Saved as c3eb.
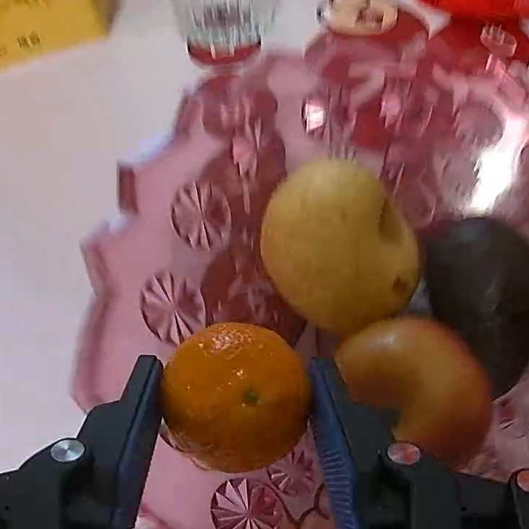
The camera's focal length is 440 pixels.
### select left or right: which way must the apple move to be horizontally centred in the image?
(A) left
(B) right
(A)

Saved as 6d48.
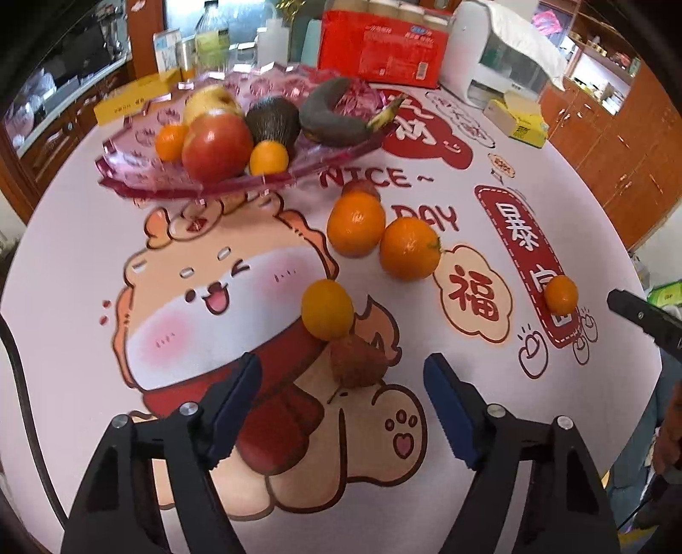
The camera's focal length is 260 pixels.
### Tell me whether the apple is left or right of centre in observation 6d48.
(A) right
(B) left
(B)

